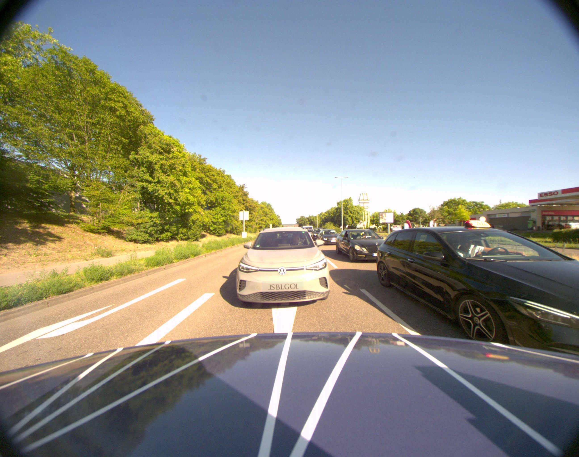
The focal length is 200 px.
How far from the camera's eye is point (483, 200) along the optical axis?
203 feet

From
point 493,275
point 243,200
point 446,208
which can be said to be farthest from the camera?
point 446,208

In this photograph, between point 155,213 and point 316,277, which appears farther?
point 155,213

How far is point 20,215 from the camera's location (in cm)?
1112

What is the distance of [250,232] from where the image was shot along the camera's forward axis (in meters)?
51.2

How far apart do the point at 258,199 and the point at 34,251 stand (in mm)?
70906

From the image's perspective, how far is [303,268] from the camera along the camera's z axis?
3.80 metres

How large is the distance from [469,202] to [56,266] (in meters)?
83.6

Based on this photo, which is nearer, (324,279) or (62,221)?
(324,279)

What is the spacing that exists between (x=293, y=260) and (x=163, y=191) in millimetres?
13566

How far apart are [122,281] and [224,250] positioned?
32.0ft

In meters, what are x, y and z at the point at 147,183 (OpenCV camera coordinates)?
(-10.03, -3.27, 14.25)

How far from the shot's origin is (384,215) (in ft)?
174

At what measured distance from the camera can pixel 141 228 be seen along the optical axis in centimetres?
1459

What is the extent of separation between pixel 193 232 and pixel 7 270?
1307 centimetres

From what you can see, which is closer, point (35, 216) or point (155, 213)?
point (35, 216)

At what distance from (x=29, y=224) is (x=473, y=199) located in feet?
288

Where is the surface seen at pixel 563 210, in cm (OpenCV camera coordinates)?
(4618, -347, 3439)

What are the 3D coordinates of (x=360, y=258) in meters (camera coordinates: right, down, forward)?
(2.94, 1.17, 8.55)

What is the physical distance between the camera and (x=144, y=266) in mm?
7969

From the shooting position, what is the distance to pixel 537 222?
113ft

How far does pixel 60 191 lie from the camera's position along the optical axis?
10.8 meters

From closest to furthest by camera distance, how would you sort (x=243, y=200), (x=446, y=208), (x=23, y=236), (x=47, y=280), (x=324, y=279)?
1. (x=324, y=279)
2. (x=47, y=280)
3. (x=23, y=236)
4. (x=243, y=200)
5. (x=446, y=208)
